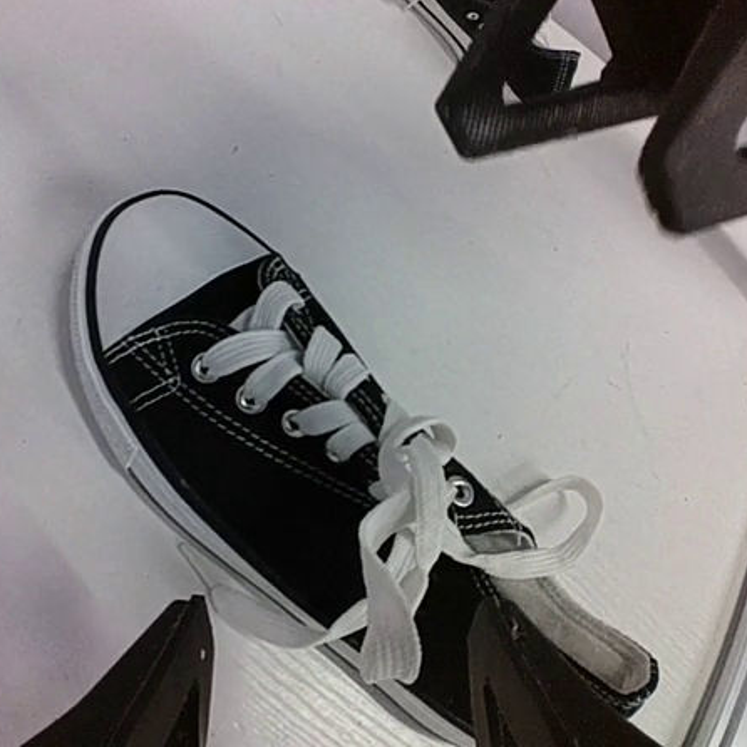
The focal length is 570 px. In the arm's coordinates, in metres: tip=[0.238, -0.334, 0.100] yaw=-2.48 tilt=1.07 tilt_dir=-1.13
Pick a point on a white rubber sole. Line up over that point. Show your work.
White rubber sole: at (223, 566)
Spot straight below the gripper: (244, 640)
Error right in the image ~ -0.009 m
Error up in the image ~ 0.024 m
Image right, in the arm's axes = (cos(yaw), sin(yaw)) = (cos(-2.48), sin(-2.48)) = (-0.789, -0.614)
Image up, in the arm's axes = (-sin(yaw), cos(yaw)) = (0.614, -0.789)
Move = error right * image right + error up * image up = -0.009 * (-0.789, -0.614) + 0.024 * (0.614, -0.789) = (0.022, -0.013) m
Target = tip + move = (0.238, -0.334) + (0.022, -0.013) = (0.260, -0.347) m
Distance to move = sqrt(0.022**2 + (-0.013)**2) = 0.026 m
Lined up before the move (within 0.02 m)? 0.026 >= 0.02, so no
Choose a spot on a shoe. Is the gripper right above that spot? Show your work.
Shoe: at (175, 315)
Spot straight below the gripper: (244, 640)
Error right in the image ~ -0.038 m
Error up in the image ~ 0.094 m
Image right, in the arm's axes = (cos(yaw), sin(yaw)) = (cos(-2.48), sin(-2.48)) = (-0.789, -0.614)
Image up, in the arm's axes = (-sin(yaw), cos(yaw)) = (0.614, -0.789)
Move = error right * image right + error up * image up = -0.038 * (-0.789, -0.614) + 0.094 * (0.614, -0.789) = (0.088, -0.051) m
Target = tip + move = (0.238, -0.334) + (0.088, -0.051) = (0.326, -0.385) m
Distance to move = sqrt(0.088**2 + (-0.051)**2) = 0.102 m
Lined up (within 0.02 m)? 0.102 >= 0.02, so no
